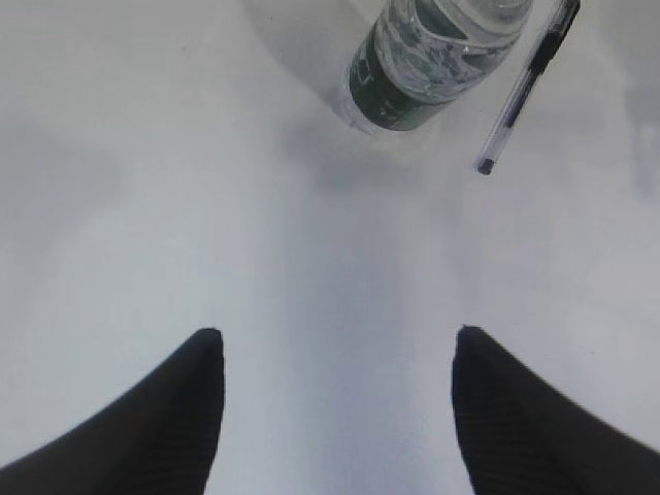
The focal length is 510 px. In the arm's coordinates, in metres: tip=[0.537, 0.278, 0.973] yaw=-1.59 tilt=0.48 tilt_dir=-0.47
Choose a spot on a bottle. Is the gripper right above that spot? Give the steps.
Bottle: pixel (427, 51)
Going straight down, the gripper lands at: (266, 299)
Offset right in the image ≈ 0.060 m
Offset up in the image ≈ 0.118 m
Image right, in the arm's axes = (cos(yaw), sin(yaw)) = (cos(-1.59), sin(-1.59)) = (-0.019, -1.000)
Image up, in the arm's axes = (-sin(yaw), cos(yaw)) = (1.000, -0.019)
Move = offset right * image right + offset up * image up = 0.060 * (-0.019, -1.000) + 0.118 * (1.000, -0.019) = (0.117, -0.062) m
Goal = tip + move = (0.537, 0.278) + (0.117, -0.062) = (0.654, 0.216) m
Distance to move = sqrt(0.117^2 + (-0.062)^2) = 0.132 m
Lined up (within 0.02 m)? 0.132 >= 0.02, so no
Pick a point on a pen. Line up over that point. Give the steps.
Pen: pixel (553, 36)
Going straight down, the gripper lands at: (266, 299)
Offset right in the image ≈ 0.200 m
Offset up in the image ≈ 0.184 m
Image right, in the arm's axes = (cos(yaw), sin(yaw)) = (cos(-1.59), sin(-1.59)) = (-0.019, -1.000)
Image up, in the arm's axes = (-sin(yaw), cos(yaw)) = (1.000, -0.019)
Move = offset right * image right + offset up * image up = 0.200 * (-0.019, -1.000) + 0.184 * (1.000, -0.019) = (0.180, -0.203) m
Goal = tip + move = (0.537, 0.278) + (0.180, -0.203) = (0.717, 0.075) m
Distance to move = sqrt(0.180^2 + (-0.203)^2) = 0.271 m
Lined up already (within 0.02 m)? 0.271 >= 0.02, so no
